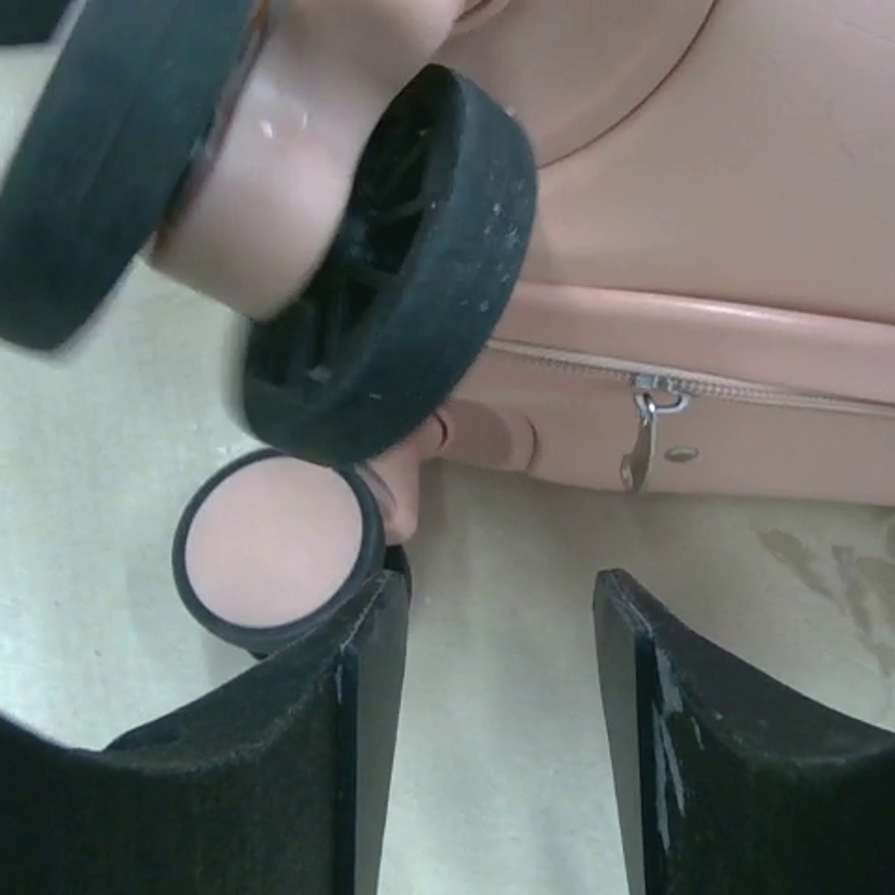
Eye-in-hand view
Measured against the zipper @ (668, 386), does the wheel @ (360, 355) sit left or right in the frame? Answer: left
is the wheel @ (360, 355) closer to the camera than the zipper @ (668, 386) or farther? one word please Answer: closer
